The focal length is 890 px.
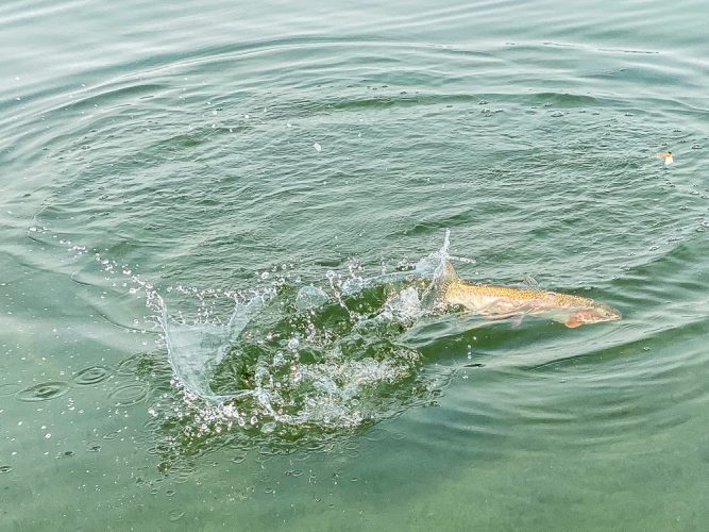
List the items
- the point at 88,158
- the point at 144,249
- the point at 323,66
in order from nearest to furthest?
the point at 144,249
the point at 88,158
the point at 323,66

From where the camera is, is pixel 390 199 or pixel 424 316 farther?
pixel 390 199

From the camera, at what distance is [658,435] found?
4.88m

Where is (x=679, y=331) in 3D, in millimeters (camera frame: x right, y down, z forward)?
(2091, 420, 5715)

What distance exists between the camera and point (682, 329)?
573 centimetres

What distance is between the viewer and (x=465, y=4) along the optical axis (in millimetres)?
13289

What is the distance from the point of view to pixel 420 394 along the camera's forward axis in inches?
205

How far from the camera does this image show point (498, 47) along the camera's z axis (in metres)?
11.1

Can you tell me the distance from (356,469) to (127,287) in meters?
2.55

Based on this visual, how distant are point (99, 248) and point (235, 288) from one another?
51.8 inches

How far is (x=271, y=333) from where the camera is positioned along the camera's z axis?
5.80 m

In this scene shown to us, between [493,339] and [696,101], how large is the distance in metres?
4.75

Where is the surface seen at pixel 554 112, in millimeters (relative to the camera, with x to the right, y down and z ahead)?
(2004, -1540, 8914)

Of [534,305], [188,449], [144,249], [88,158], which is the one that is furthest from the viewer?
[88,158]

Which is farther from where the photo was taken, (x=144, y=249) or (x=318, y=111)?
(x=318, y=111)

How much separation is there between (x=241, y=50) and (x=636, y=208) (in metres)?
6.20

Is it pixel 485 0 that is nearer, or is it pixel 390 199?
pixel 390 199

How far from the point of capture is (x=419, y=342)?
5695mm

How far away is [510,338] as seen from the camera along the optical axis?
575 centimetres

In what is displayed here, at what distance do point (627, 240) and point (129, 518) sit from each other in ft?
13.6

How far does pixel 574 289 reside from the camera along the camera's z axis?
614cm

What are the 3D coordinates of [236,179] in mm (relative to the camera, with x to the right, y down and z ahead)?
(-1041, -765, 7844)

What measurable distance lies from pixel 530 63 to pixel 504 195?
3618 millimetres
